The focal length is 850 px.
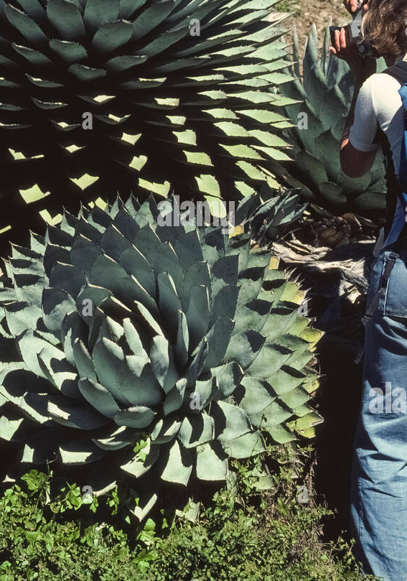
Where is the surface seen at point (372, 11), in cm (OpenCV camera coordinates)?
(58, -96, 287)

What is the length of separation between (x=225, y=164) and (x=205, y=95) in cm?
38

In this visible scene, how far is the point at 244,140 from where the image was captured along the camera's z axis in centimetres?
374

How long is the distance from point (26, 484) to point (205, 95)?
1682 millimetres

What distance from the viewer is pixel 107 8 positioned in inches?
127

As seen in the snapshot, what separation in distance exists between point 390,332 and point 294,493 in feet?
2.52

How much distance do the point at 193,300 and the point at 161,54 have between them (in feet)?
3.98

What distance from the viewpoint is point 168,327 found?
2829mm

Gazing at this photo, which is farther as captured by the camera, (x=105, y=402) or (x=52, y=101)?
(x=52, y=101)

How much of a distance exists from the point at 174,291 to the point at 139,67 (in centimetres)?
113

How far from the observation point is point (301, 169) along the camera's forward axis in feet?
13.3

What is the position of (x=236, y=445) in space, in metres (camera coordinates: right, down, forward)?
(0.11, 0.51, 2.85)

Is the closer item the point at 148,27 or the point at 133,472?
the point at 133,472

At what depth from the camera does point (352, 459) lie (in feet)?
10.1

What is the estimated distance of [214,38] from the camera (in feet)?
11.3

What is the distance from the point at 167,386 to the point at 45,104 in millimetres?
1260

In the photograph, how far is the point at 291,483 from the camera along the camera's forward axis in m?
3.13

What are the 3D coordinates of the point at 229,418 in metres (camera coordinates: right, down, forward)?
(0.08, 0.42, 2.81)

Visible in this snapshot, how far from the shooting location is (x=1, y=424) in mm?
2886

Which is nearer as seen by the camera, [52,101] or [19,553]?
[19,553]

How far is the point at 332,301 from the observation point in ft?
12.4
